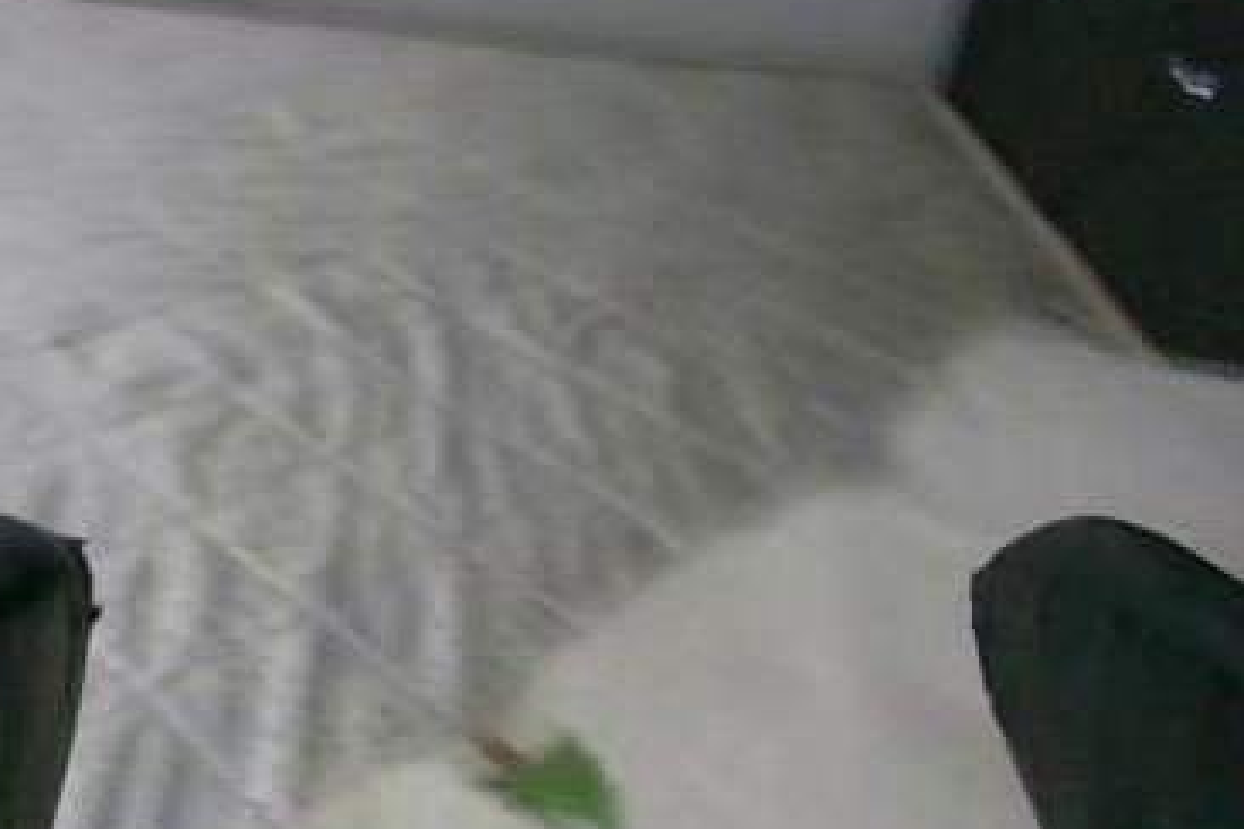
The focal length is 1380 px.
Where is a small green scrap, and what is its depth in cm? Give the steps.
Position in the image: (552, 783)
Endpoints: (493, 792), (612, 787)
Size in the image = √((612 − 493)² + (792 − 787)²) = 119 px
Actual size ≈ 3.5 cm
Depth = focal length × actual size / size in the image = 1380 × 3.5 / 119 = 40.6 cm
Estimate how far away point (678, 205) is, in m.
1.060
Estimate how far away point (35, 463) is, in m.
0.730
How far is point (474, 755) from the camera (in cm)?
42.8
